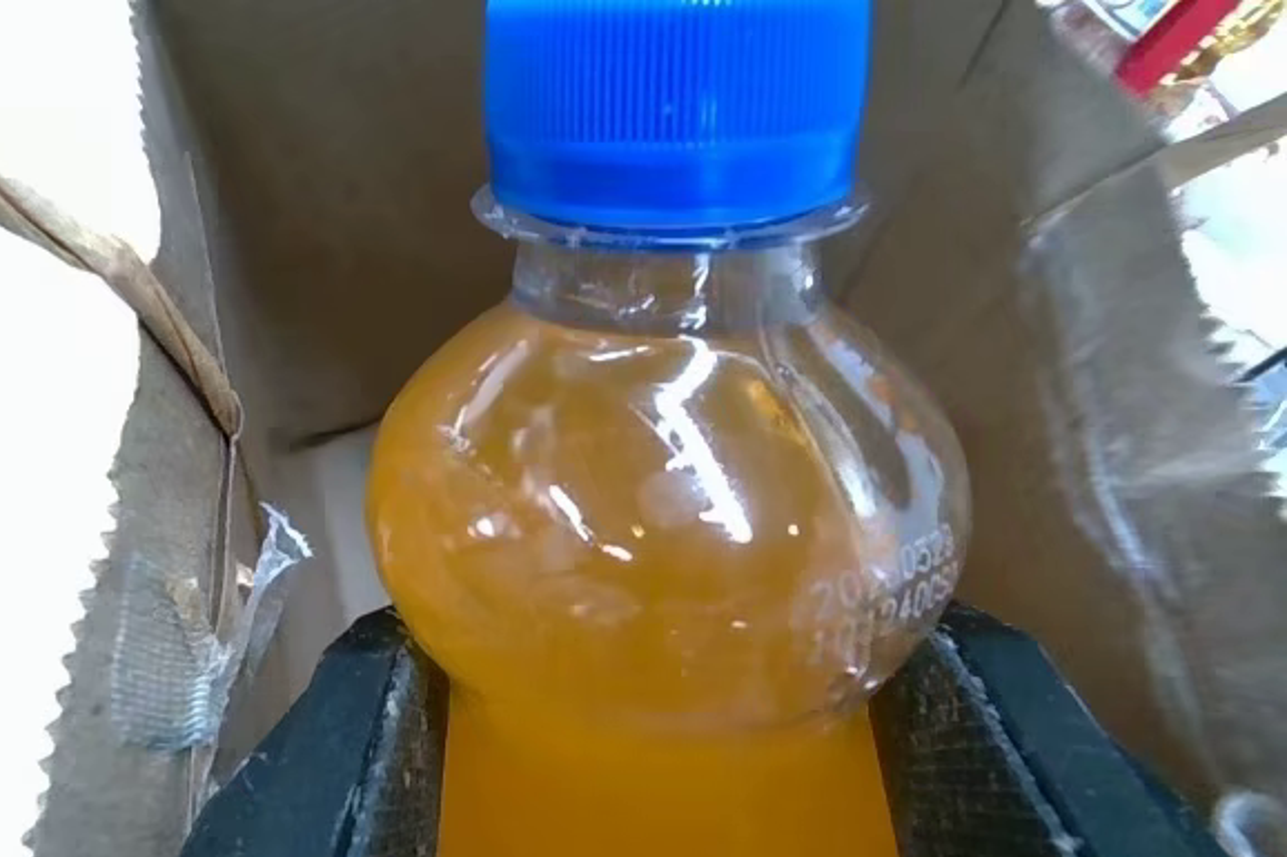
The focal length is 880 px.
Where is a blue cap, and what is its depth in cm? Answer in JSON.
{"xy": [635, 112], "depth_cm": 6.1}
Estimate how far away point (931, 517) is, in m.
0.075
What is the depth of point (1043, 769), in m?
0.064
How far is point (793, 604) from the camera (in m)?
0.070
